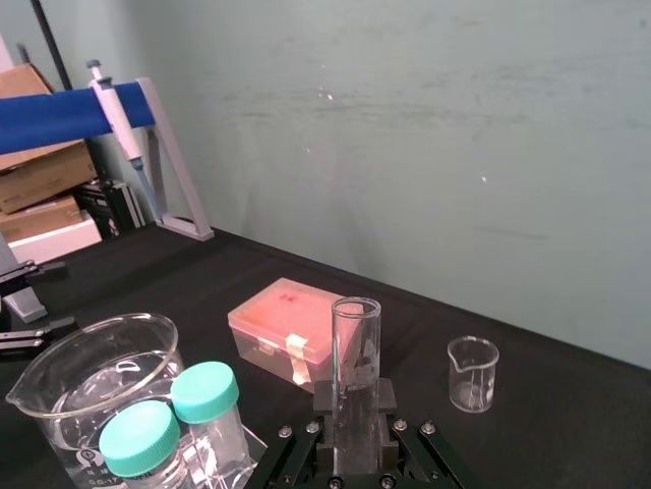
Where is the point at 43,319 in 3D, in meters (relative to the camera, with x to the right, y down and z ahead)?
(-0.388, 0.093, 0.538)

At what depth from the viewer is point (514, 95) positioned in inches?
22.87

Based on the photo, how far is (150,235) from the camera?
0.768 meters

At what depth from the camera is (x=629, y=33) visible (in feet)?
1.552

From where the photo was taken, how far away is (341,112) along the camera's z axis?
2.635 ft

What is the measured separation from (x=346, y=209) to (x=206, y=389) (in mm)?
721

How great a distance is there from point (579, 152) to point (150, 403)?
1.981 ft

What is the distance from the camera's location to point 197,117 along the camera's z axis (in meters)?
1.150

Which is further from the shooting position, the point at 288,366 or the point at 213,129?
the point at 213,129

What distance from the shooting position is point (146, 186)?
0.651m

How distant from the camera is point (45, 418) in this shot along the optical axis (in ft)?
0.717

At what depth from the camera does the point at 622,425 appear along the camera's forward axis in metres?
0.302

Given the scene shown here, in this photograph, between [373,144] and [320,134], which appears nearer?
[373,144]

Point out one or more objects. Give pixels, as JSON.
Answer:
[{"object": "test tube", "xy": [355, 372]}]

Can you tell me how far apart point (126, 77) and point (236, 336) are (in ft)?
4.214

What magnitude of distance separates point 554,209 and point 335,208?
0.464 meters

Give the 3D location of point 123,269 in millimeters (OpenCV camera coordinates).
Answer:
(-335, 30, 649)

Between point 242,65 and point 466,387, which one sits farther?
point 242,65
